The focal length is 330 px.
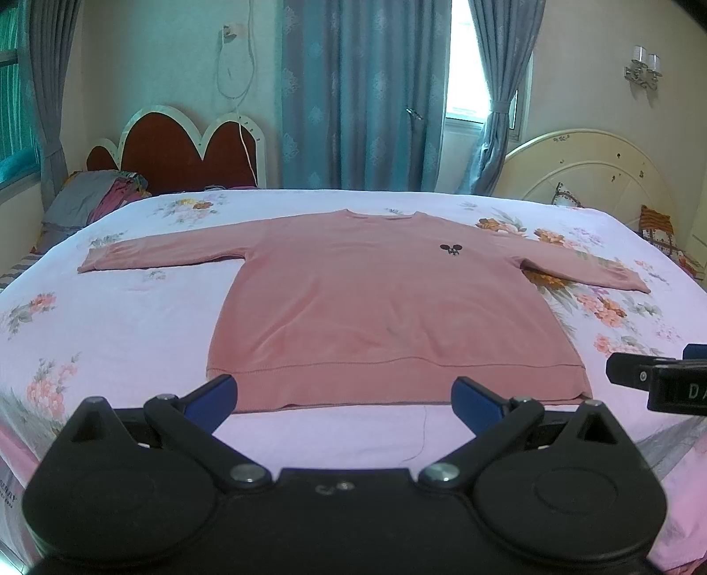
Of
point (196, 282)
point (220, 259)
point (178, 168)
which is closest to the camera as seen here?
point (196, 282)

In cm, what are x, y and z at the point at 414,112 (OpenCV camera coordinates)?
(35.3, -96.0, 145.9)

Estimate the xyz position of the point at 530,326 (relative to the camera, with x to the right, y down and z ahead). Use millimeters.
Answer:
(266, 37, 419)

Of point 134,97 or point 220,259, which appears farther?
point 134,97

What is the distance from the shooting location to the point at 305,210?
2.653ft

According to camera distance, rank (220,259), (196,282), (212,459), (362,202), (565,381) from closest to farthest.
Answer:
(212,459) → (565,381) → (196,282) → (220,259) → (362,202)

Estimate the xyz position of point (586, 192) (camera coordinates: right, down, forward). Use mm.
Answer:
(1522, -681, 1580)

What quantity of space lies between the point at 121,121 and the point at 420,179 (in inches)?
78.84

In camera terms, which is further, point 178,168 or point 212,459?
point 178,168

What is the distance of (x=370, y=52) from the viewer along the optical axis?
132.0 centimetres

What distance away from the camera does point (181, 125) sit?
1.597 m

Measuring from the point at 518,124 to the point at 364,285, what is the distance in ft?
5.745

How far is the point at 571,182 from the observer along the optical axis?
157.3 centimetres

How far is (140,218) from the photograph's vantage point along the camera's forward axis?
0.770m

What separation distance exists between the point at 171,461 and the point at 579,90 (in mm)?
2312

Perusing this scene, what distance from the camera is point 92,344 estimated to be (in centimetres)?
35.3

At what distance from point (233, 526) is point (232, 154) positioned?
197.3cm

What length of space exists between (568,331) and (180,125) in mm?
2094

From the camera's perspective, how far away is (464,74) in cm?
135.8

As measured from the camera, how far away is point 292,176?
5.644ft

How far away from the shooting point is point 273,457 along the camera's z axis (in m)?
0.262

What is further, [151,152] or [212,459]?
[151,152]

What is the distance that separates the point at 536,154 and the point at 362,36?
1168 millimetres
